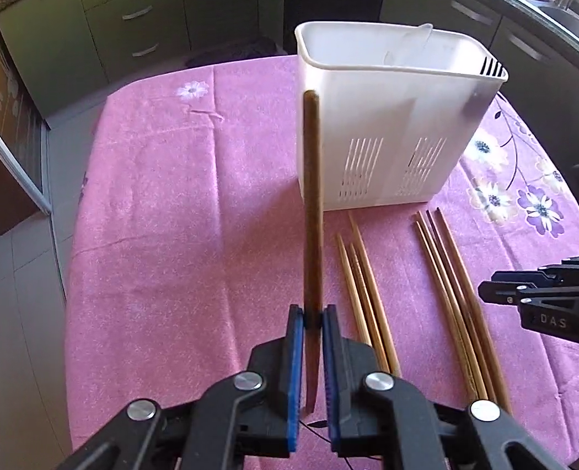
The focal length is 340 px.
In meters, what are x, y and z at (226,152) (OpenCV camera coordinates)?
(-0.067, -0.087, 0.348)

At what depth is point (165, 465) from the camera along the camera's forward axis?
0.210 ft

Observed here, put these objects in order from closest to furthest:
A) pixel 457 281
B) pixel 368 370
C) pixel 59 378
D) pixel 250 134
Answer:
pixel 368 370 < pixel 457 281 < pixel 250 134 < pixel 59 378

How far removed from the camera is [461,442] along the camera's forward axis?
0.199 ft

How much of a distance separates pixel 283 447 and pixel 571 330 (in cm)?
17.8

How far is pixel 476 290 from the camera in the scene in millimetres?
271

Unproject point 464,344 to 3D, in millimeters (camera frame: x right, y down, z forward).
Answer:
(144, 92, 245)

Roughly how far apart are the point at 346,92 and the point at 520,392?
280 millimetres

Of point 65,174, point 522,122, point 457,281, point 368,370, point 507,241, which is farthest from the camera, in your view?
point 65,174

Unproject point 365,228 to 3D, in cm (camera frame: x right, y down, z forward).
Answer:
(6.9, -0.6, 30.2)

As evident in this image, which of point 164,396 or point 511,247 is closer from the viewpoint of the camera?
point 164,396

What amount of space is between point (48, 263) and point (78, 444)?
1137 mm

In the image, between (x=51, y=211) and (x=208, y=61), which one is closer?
(x=51, y=211)

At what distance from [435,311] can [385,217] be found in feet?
0.33

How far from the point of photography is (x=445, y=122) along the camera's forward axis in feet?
0.70

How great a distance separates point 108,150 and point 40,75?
1.44 meters

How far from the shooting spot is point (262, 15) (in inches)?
61.19

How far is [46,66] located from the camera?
1.15m

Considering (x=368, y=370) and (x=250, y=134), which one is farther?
(x=250, y=134)

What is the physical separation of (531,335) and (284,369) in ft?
0.93

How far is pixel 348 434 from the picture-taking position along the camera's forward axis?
0.216ft

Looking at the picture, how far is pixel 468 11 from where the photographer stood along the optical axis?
0.62 metres

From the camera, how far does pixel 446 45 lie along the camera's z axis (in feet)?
0.70
